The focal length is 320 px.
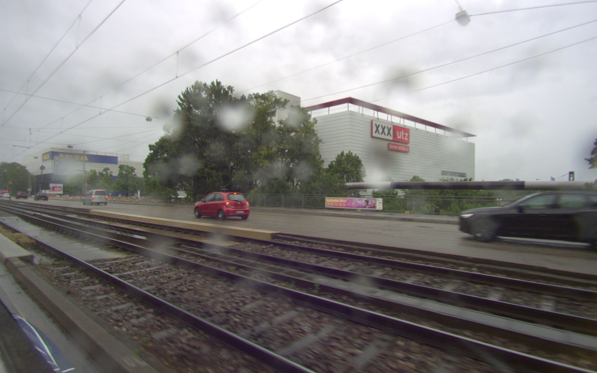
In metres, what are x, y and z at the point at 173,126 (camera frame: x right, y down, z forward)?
(-17.21, -8.05, 42.95)

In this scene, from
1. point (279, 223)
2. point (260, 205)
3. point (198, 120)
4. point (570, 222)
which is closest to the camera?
point (570, 222)

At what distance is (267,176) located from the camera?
38356 mm

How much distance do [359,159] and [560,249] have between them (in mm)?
41560

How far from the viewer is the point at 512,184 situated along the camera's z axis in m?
32.4

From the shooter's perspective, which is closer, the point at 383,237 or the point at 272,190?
the point at 383,237

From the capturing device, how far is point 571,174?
32.9 m

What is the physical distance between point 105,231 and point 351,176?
39.3m

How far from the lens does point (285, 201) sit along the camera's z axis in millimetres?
31760

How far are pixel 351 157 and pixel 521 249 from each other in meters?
41.5

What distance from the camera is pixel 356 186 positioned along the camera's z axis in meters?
43.7

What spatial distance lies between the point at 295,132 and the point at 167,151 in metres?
17.8

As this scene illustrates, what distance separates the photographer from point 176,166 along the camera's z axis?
130 feet

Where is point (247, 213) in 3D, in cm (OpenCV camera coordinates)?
(-250, 126, 1537)

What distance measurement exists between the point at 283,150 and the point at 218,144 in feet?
26.4

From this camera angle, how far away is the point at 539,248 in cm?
928

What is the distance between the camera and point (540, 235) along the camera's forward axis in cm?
949

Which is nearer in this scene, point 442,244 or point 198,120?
point 442,244

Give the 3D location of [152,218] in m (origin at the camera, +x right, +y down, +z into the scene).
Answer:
(-7.38, 1.58, 15.79)

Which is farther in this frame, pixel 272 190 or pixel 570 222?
pixel 272 190

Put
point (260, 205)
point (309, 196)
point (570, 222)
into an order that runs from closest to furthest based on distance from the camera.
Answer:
point (570, 222), point (260, 205), point (309, 196)

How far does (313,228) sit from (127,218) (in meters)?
11.2

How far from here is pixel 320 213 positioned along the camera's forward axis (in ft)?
71.4
